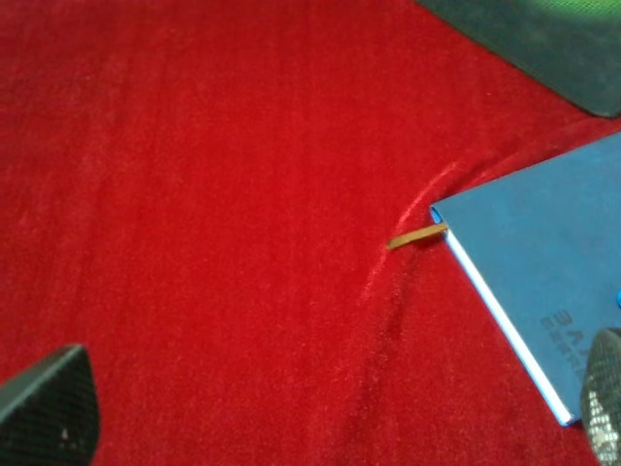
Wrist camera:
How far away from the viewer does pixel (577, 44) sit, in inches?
20 inches.
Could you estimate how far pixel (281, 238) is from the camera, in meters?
Around 0.39 meters.
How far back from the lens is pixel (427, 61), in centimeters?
Close to 50 centimeters.
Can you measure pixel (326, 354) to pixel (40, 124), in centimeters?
The distance is about 29 centimeters.
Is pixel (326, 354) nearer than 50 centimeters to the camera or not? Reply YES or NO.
YES
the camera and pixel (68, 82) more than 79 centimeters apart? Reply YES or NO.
NO
